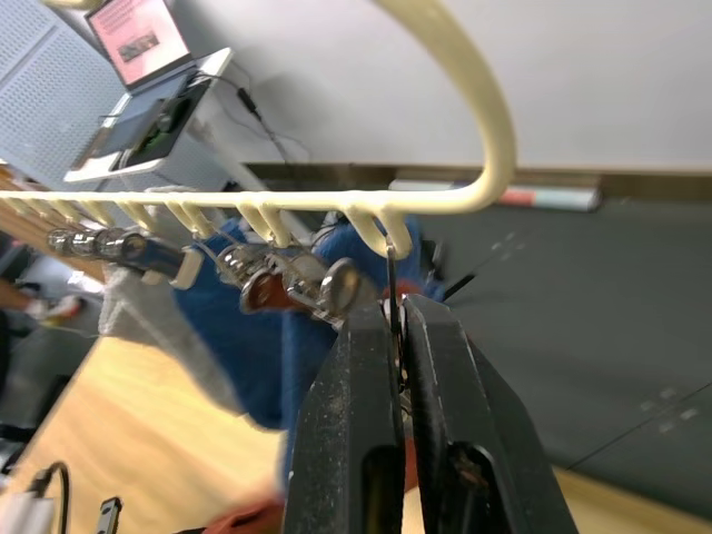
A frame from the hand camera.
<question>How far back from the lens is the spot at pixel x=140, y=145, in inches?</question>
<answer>42.3 inches</answer>
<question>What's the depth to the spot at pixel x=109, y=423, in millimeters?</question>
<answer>535 millimeters</answer>
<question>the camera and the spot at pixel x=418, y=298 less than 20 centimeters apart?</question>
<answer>yes</answer>
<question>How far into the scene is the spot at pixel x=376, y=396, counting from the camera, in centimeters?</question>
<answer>6.6 centimeters</answer>
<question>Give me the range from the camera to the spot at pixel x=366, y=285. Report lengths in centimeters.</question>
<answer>11.5 centimeters</answer>
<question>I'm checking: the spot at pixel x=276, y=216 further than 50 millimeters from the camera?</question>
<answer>yes</answer>
